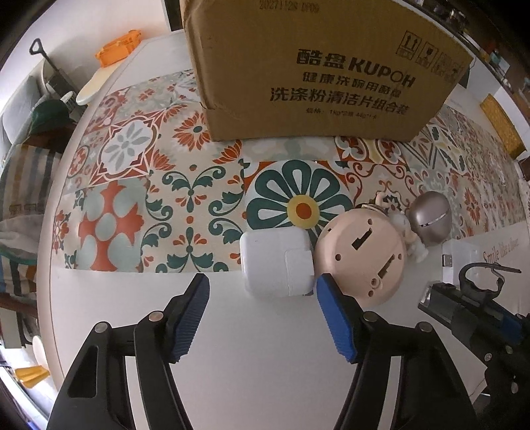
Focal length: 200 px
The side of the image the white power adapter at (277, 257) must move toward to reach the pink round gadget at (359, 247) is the right.
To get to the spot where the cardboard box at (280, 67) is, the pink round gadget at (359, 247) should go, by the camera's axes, 0.050 m to the left, 0.115 m up and 0.017 m back.
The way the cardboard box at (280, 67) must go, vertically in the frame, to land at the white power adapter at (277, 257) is down.
